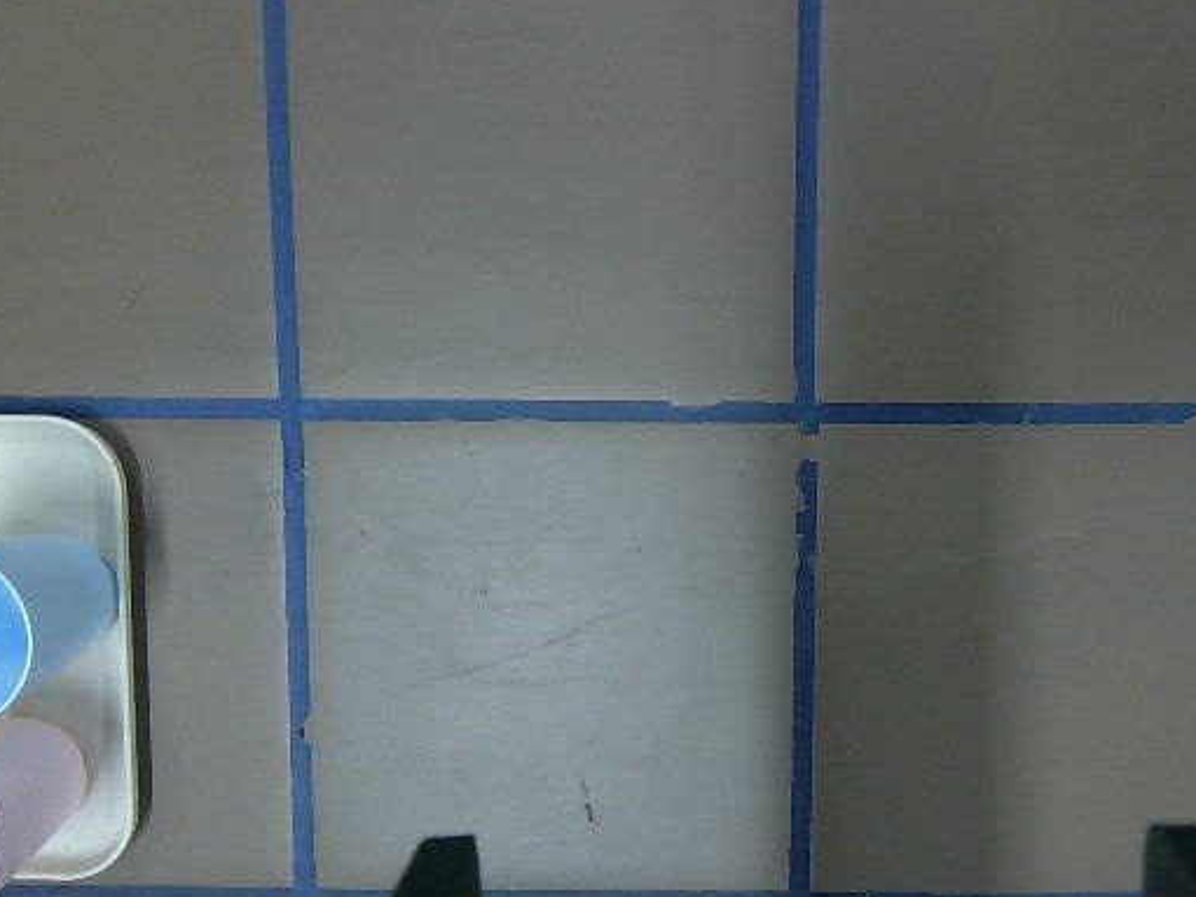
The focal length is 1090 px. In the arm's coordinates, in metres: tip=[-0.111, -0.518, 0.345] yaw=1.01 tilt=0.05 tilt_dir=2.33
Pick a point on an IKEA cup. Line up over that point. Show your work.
IKEA cup: pixel (43, 593)
Going straight down, the gripper lands at: (746, 539)
Gap right in the picture ≈ -0.292 m
Gap up in the picture ≈ -0.007 m
Picture right, in the arm's axes = (cos(yaw), sin(yaw)) = (cos(1.01), sin(1.01)) = (0.532, 0.847)
Picture up, in the arm's axes = (-sin(yaw), cos(yaw)) = (-0.847, 0.532)
Move = gap right × picture right + gap up × picture up = -0.292 × (0.532, 0.847) + (-0.007) × (-0.847, 0.532) = (-0.149, -0.251) m
Goal = tip + move = (-0.111, -0.518) + (-0.149, -0.251) = (-0.260, -0.769) m
Length of the move = √((-0.149)² + (-0.251)²) = 0.292 m
Lined up already (within 0.02 m)? 0.292 ≥ 0.02, so no
